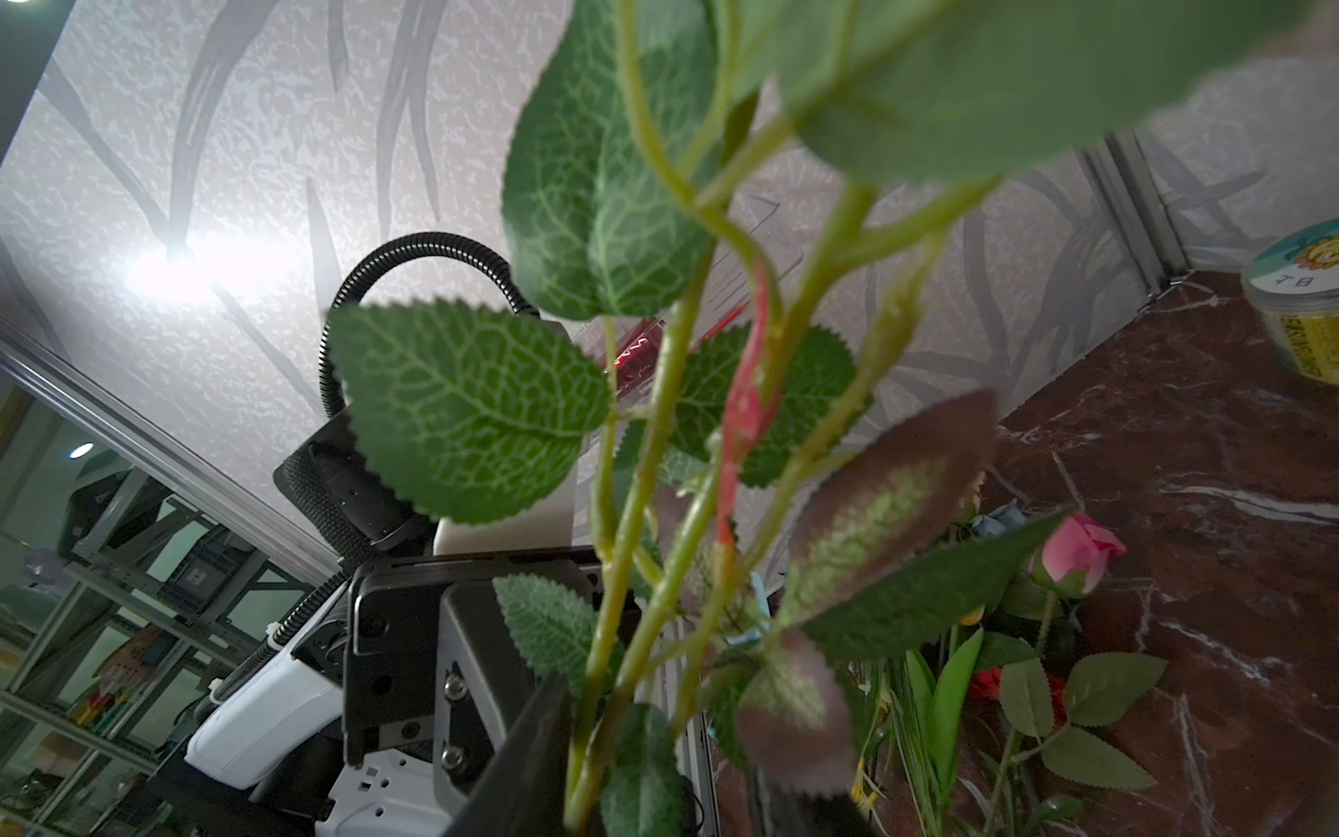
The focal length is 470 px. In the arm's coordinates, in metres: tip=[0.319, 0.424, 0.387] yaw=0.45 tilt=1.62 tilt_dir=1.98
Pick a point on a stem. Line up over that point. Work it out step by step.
Stem: at (1053, 600)
Spot straight below the gripper: (657, 690)
Error right in the image ≈ 0.105 m
Error up in the image ≈ 0.204 m
Image right, in the arm's axes = (cos(yaw), sin(yaw)) = (cos(0.45), sin(0.45)) = (0.900, 0.435)
Image up, in the arm's axes = (-sin(yaw), cos(yaw)) = (-0.435, 0.900)
Move = error right × image right + error up × image up = 0.105 × (0.900, 0.435) + 0.204 × (-0.435, 0.900) = (0.006, 0.229) m
Goal = tip + move = (0.319, 0.424) + (0.006, 0.229) = (0.325, 0.653) m
Distance to move = √(0.006² + 0.229²) = 0.229 m
Lined up already (within 0.02 m)? 0.229 ≥ 0.02, so no
